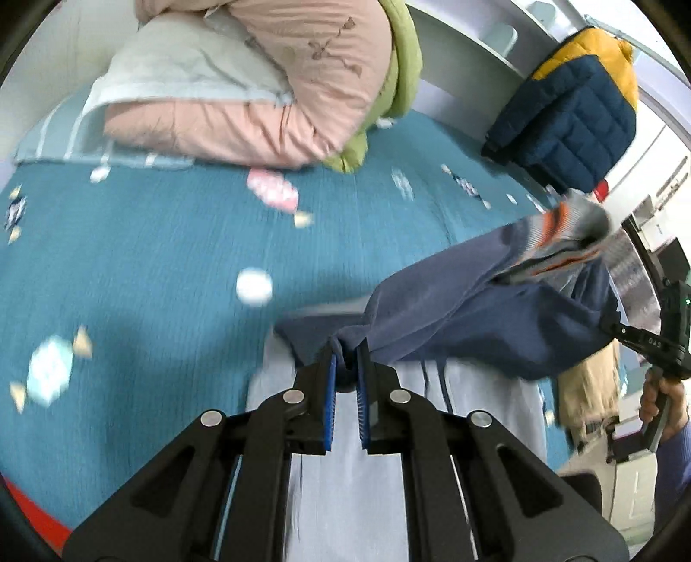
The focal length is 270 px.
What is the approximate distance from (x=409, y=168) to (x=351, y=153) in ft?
0.59

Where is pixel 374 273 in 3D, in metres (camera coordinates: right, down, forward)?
(0.041, -0.007, 0.360)

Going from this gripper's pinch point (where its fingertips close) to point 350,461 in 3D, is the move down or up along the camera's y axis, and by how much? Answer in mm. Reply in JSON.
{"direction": "down", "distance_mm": 141}

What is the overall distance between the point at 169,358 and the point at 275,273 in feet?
0.52

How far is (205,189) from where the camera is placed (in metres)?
0.33

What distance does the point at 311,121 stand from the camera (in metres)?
0.33

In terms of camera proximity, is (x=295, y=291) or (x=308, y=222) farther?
(x=308, y=222)

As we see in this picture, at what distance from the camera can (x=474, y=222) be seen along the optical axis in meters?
0.54

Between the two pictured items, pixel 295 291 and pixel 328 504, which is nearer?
pixel 328 504

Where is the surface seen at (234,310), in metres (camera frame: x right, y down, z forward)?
(-0.119, 0.034, 0.267)

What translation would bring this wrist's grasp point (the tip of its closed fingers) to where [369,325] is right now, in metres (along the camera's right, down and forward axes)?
(0.014, -0.009, 0.013)

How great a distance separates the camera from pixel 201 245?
0.949 feet

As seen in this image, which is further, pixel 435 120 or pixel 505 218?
pixel 435 120

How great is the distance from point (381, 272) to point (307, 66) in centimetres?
31.5

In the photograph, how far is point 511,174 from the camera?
2.876 ft

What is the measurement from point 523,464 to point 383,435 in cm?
4.2

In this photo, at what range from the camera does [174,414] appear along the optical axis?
187 mm

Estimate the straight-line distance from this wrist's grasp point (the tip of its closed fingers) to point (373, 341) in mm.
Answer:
19

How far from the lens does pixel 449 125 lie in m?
0.89

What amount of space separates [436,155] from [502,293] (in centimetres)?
64.1

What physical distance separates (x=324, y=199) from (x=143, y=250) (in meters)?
0.28

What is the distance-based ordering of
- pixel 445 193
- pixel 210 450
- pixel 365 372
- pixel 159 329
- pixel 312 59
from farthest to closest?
pixel 445 193 → pixel 312 59 → pixel 159 329 → pixel 365 372 → pixel 210 450

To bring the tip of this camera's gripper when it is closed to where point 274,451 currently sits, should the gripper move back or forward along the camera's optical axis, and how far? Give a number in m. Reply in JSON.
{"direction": "back", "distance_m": 0.077}

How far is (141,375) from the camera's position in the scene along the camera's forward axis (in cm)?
19.0

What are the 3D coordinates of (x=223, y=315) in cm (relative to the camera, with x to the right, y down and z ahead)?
(-12.9, 3.9, 25.9)

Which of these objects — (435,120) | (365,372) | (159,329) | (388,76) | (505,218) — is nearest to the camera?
(365,372)

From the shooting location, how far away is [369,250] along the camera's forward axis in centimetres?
37.9
